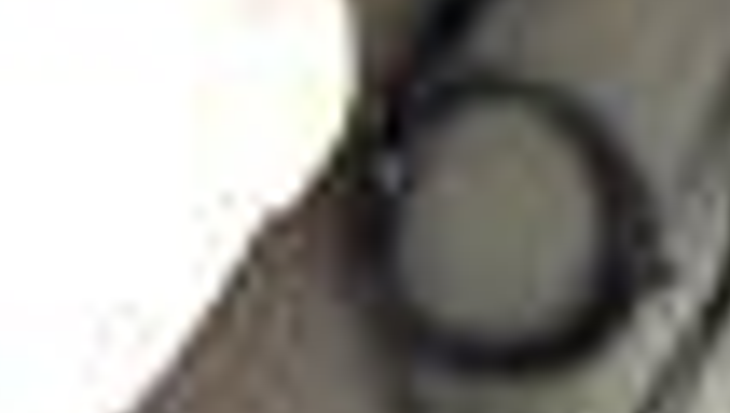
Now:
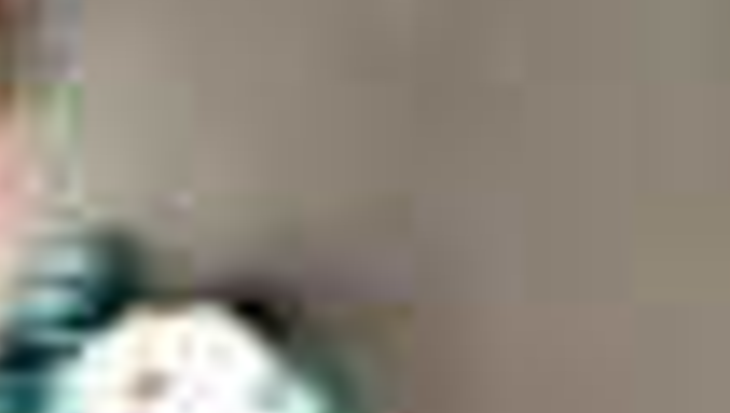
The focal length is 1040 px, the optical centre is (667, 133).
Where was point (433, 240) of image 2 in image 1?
out of view
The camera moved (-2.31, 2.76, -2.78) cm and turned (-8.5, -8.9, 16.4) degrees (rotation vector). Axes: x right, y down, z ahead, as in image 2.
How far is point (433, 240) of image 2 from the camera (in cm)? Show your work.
Same point in image 1: out of view, so can't triangulate
Depth ≈ 30.6 cm
